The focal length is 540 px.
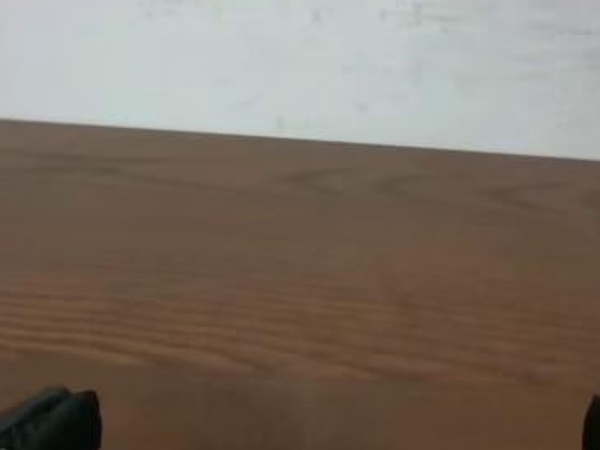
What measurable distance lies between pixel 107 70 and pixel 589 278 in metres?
0.510

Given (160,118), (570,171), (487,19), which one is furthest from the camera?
(160,118)

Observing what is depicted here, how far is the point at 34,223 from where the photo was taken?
45.3cm

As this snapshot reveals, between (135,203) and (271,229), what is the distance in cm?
12.5

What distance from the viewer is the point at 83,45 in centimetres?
57.8

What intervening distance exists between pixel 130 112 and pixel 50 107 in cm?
8.8

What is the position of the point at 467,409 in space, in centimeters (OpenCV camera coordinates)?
(9.5, 10.5, 29.8)

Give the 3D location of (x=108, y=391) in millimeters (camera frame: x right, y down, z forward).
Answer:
(-106, 93, 310)

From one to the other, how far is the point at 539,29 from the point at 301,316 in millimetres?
390

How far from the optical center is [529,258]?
425 millimetres

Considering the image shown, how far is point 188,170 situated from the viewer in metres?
0.540

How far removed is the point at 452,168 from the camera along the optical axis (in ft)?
1.846

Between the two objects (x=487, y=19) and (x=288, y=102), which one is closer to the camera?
(x=487, y=19)

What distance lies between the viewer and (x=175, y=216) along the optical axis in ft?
1.534

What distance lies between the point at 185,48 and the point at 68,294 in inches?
11.80

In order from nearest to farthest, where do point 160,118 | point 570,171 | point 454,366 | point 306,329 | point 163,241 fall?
1. point 454,366
2. point 306,329
3. point 163,241
4. point 570,171
5. point 160,118

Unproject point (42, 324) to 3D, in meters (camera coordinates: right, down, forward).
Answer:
(-0.161, 0.063, 0.354)

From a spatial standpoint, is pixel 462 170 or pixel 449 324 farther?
pixel 462 170

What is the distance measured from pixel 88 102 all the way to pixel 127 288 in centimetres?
30.7

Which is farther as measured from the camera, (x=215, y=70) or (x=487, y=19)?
(x=215, y=70)

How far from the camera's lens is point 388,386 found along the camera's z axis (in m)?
0.313

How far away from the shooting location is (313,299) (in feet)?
1.242

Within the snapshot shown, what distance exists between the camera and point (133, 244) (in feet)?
1.413
